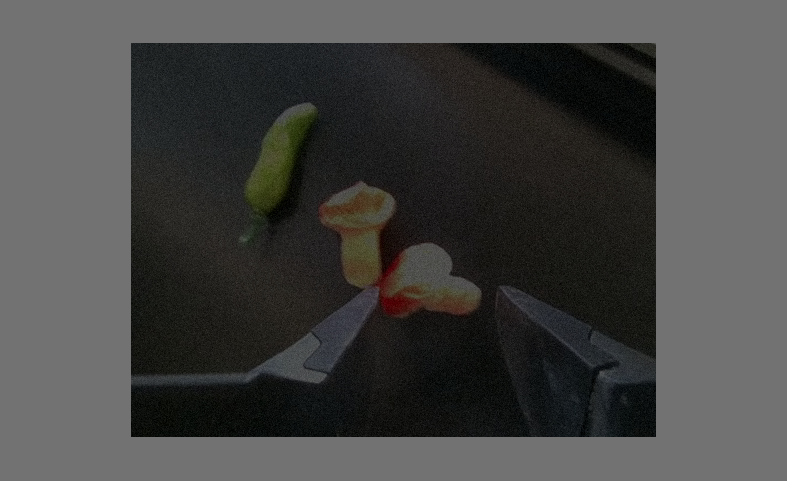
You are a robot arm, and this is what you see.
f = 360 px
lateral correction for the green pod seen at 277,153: left
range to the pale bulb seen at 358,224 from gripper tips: 0.041 m
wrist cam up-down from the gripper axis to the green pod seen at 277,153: up by 0.038 m
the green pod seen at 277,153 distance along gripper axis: 0.054 m
